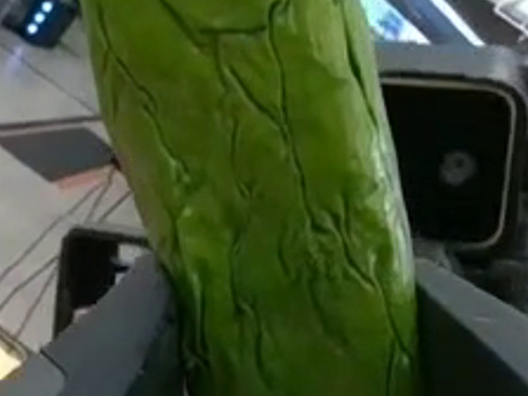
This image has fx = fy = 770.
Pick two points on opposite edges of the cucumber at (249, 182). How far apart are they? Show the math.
Physical size ≈ 3.1 cm
Edges: (137, 205), (391, 154)
Apparent size = sqrt((391 - 137)^2 + (205 - 154)^2) = 259 px
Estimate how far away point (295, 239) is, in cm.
8.7
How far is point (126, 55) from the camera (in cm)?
8.5
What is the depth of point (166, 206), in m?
0.089
